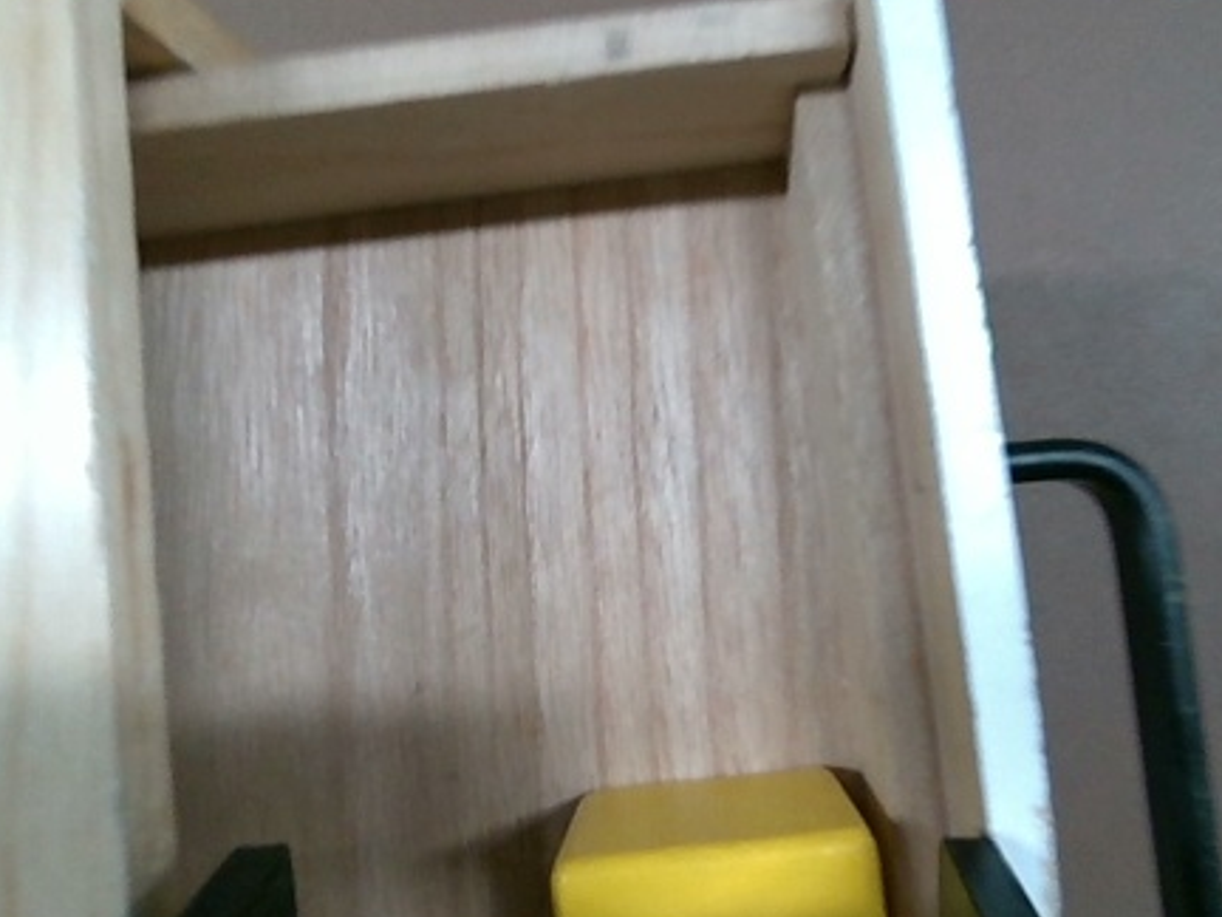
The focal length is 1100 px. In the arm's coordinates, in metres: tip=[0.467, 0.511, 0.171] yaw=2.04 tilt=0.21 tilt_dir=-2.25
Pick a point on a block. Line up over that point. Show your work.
Block: pixel (719, 907)
Where the gripper would land: (619, 858)
Gap right in the image ≈ 0.015 m
Gap up in the image ≈ -0.006 m
Image right, in the arm's axes = (cos(yaw), sin(yaw)) = (cos(2.04), sin(2.04)) = (-0.452, 0.892)
Image up, in the arm's axes = (-sin(yaw), cos(yaw)) = (-0.892, -0.452)
Move = gap right × image right + gap up × image up = 0.015 × (-0.452, 0.892) + (-0.006) × (-0.892, -0.452) = (-0.001, 0.016) m
New position = tip + move = (0.467, 0.511) + (-0.001, 0.016) = (0.466, 0.527) m
Distance to move = √((-0.001)² + 0.016²) = 0.016 m
Lined up to begin with (within 0.02 m)? 0.016 < 0.02, so yes
